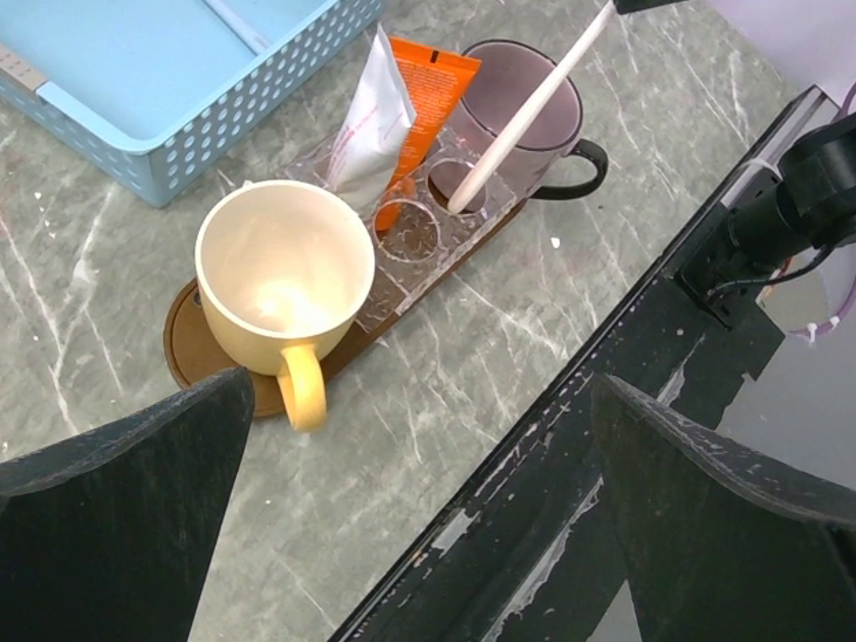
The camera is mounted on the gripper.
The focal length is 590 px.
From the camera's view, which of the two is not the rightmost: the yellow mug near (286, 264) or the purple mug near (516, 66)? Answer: the yellow mug
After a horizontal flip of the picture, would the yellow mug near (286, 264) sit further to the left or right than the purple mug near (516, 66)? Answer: right
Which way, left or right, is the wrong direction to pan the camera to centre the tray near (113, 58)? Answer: right
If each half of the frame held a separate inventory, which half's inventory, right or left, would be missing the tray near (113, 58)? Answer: right
